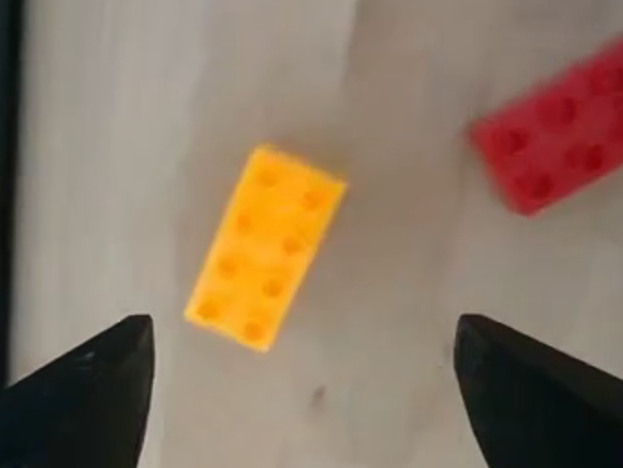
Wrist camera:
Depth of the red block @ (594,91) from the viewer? Around 0.168 meters
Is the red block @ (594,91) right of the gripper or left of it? Right
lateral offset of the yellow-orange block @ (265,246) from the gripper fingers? 0.008 meters left
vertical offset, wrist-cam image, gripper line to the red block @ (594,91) 0.040 meters up
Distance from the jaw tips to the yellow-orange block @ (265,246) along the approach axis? Around 0.083 meters
